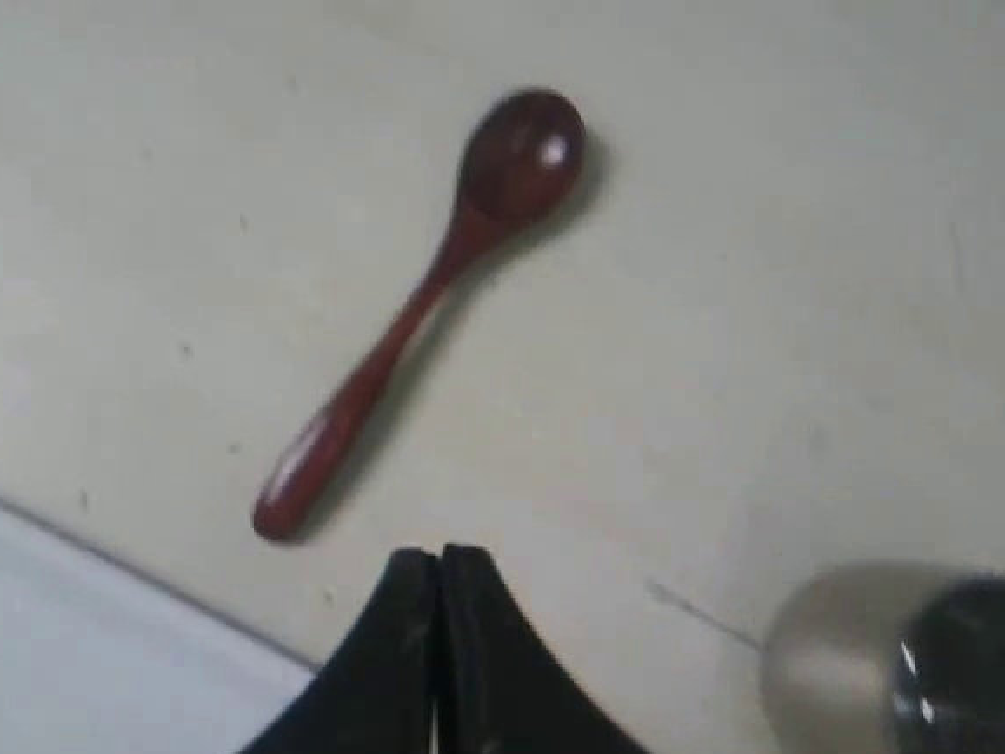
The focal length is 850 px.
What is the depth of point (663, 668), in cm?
27.9
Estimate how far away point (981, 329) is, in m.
0.323
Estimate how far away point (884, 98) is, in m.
0.340
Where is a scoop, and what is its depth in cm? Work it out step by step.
Position in the image: (414, 322)
Edge pixels: (282, 541), (564, 98)
Size in pixels = √((564 − 282)² + (541 − 98)²) = 525 px
True size ≈ 17.8 cm
Distance from the camera = focal length × true size / size in pixels = 850 × 17.8 / 525 = 28.8 cm
